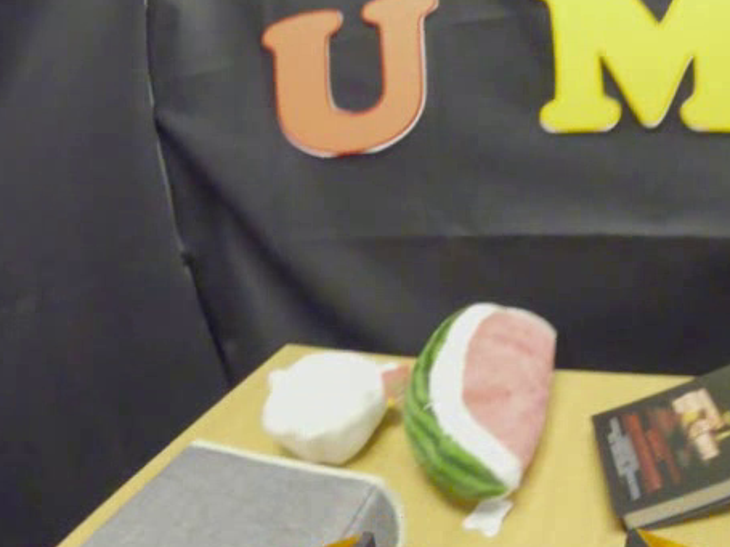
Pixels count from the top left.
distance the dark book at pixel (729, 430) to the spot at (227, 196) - 93.5 cm.
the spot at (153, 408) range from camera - 104.7 cm.
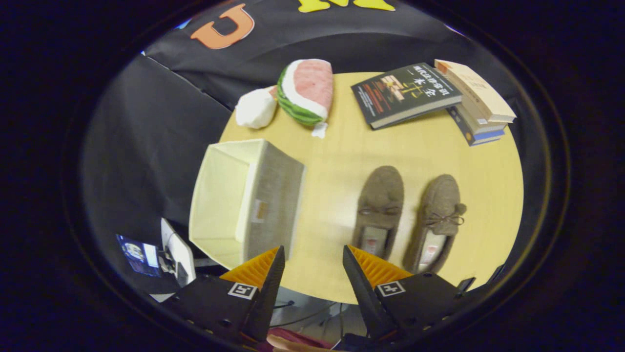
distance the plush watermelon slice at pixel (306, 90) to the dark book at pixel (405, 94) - 23.8 cm.
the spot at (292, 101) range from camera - 33.1 cm.
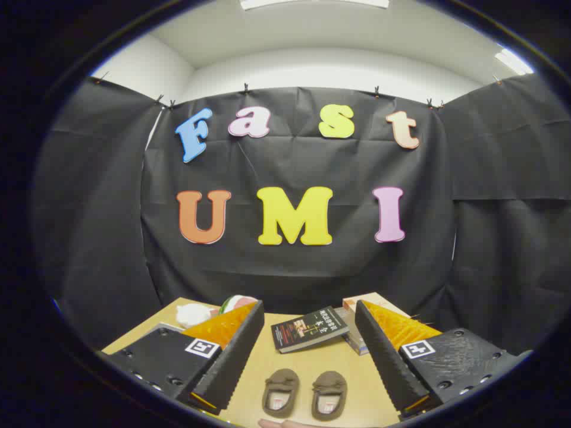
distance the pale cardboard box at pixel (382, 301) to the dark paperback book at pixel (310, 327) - 31.0 cm.
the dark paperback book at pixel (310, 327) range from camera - 55.4 cm.
